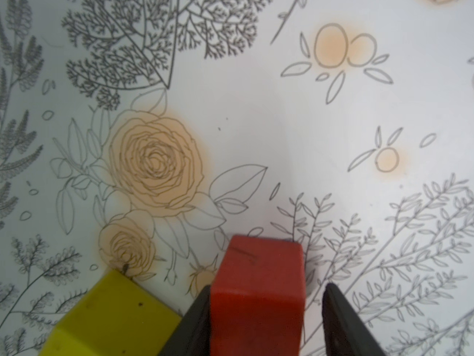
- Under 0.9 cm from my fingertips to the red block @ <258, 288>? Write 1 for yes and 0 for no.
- 0
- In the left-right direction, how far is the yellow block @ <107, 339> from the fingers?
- Left: 5.9 cm.
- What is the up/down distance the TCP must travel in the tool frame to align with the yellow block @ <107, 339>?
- Down: 1.0 cm.
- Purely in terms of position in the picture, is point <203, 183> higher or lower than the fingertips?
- Higher.
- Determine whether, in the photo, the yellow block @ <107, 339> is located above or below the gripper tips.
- Below.
